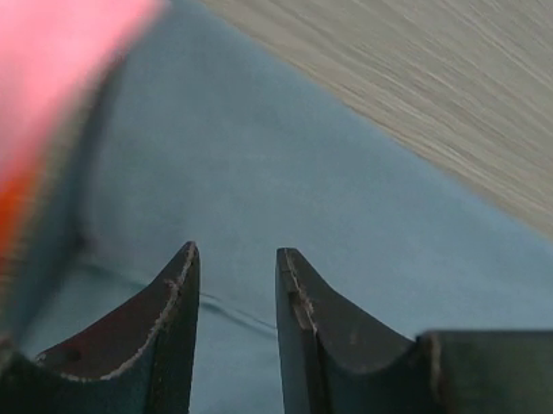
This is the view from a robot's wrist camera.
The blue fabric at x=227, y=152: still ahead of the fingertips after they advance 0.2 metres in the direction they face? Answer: No.
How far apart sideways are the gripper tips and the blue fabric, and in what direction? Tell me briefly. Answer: Best guess: 0.007 metres left.
